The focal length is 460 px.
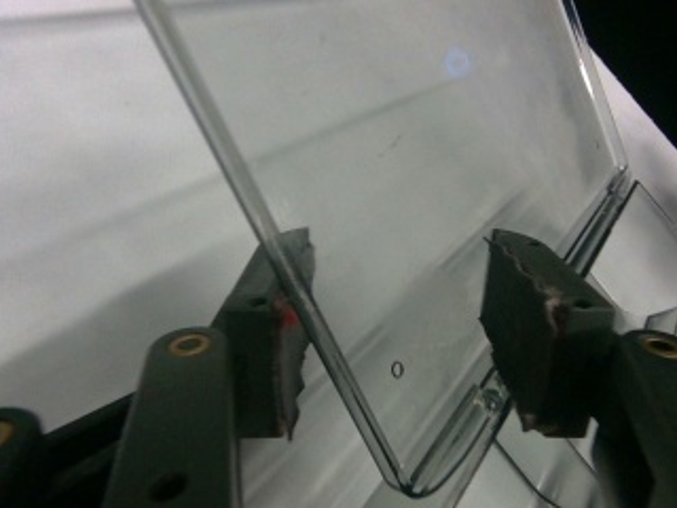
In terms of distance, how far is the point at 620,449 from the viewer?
0.061m

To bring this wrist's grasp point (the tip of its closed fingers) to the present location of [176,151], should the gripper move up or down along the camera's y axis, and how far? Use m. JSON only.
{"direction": "up", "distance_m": 0.039}

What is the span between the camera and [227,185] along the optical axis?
0.459 feet

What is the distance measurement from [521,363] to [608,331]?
0.014 metres

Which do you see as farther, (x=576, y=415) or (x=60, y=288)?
(x=60, y=288)

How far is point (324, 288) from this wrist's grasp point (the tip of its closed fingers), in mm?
22

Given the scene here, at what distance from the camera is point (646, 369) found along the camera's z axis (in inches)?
2.37

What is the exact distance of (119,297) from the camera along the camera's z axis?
11.6 cm

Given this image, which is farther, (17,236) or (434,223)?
(434,223)

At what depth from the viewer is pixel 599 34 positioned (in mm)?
449

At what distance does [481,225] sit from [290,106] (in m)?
0.081

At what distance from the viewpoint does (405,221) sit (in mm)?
154

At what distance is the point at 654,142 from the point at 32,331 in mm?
435

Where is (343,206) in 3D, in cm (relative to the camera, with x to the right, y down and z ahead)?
(0.2, -1.5, 14.3)

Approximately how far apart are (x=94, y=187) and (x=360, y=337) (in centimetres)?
8.2

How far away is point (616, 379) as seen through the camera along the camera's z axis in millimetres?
64

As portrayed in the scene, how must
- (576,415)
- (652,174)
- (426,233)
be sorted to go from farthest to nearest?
1. (652,174)
2. (426,233)
3. (576,415)

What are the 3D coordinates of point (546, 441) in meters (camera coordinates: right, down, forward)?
(0.074, 0.067, 0.160)

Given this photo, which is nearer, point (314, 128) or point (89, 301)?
point (89, 301)

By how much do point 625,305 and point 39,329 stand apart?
246 mm

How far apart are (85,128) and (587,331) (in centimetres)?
13.5

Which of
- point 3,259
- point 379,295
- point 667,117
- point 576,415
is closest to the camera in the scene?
point 576,415

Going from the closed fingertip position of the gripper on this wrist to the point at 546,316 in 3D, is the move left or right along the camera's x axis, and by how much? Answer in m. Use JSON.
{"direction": "right", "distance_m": 0.018}

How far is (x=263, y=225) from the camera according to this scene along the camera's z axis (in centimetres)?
12.5

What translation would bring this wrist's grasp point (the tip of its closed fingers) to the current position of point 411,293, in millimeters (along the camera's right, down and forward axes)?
(8, 4, 25)

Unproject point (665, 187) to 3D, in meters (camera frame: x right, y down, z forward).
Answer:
(0.246, -0.050, 0.334)

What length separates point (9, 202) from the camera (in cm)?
11.4
